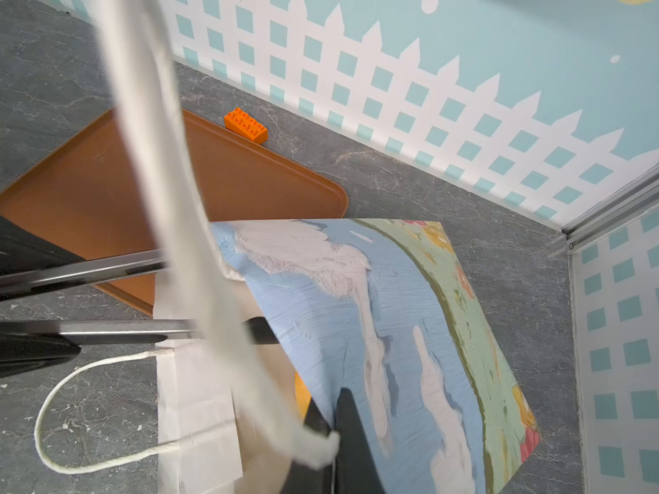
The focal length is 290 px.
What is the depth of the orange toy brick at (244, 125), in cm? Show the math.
Physical span ≈ 6.9 cm
Edges: (227, 114), (264, 140)
Apparent span = √((264 - 227)² + (140 - 114)²) = 45 px
Depth = focal length × physical span / apparent span = 290 × 6.9 / 45 = 44.5 cm
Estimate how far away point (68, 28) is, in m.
0.513
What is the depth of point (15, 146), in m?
0.388
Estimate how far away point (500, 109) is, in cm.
42.7
